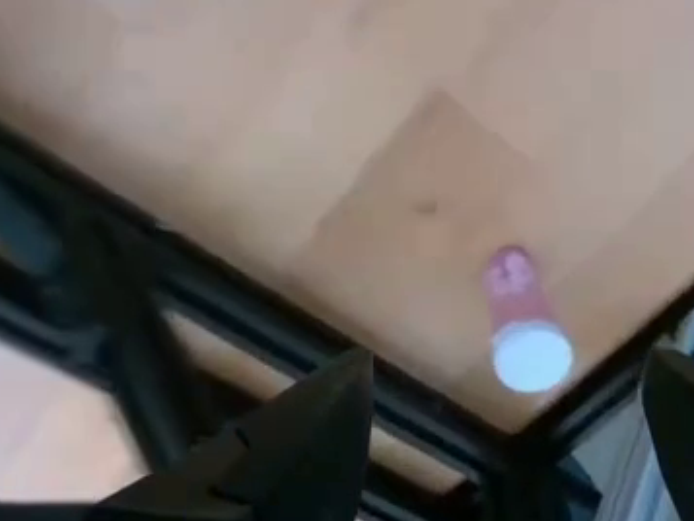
For a 6 centimeters opening, is the white cap at (533, 350) narrow enough?
yes
